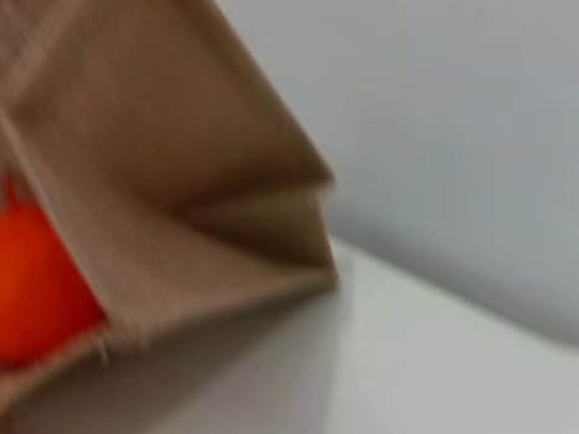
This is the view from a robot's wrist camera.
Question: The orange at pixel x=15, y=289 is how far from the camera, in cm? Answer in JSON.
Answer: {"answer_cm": 32.2}

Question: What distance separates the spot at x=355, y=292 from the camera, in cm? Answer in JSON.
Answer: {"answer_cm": 37.6}

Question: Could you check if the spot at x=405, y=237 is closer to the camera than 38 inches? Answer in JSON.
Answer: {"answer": true}

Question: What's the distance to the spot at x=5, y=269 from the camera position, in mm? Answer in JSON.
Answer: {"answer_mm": 324}

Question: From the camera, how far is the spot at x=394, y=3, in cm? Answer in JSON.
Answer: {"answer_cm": 37.4}

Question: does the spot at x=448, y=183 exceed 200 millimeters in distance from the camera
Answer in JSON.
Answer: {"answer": true}

